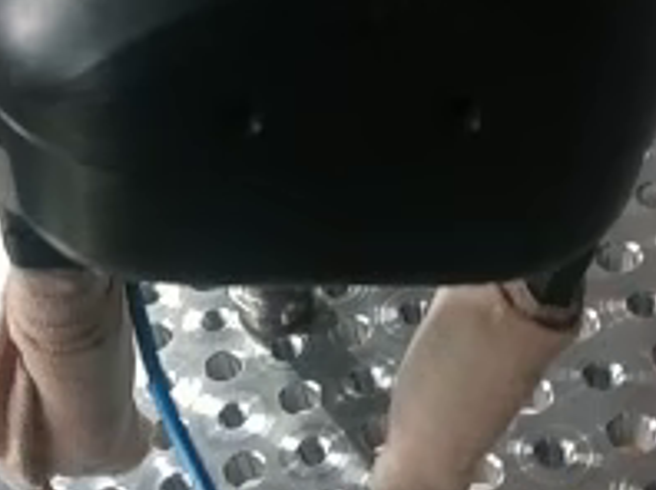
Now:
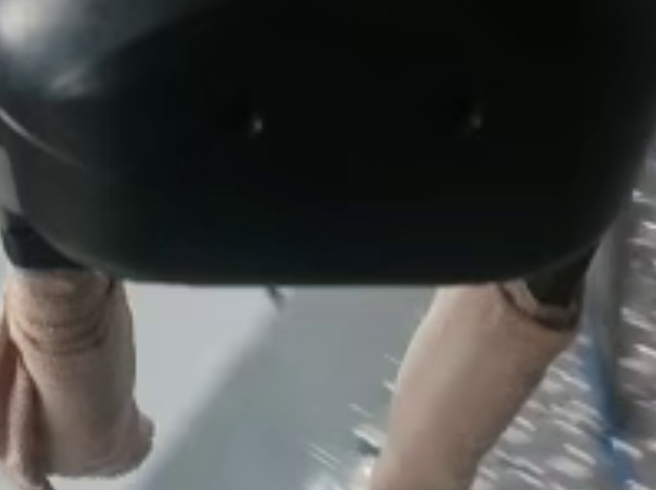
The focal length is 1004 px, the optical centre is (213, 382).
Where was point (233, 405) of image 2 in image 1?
out of view
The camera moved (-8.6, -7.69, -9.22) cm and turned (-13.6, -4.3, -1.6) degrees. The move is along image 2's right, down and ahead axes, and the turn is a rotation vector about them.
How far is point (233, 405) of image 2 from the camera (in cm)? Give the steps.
Match in image 1: out of view, so can't triangulate
Depth by eye ≈ 34.2 cm
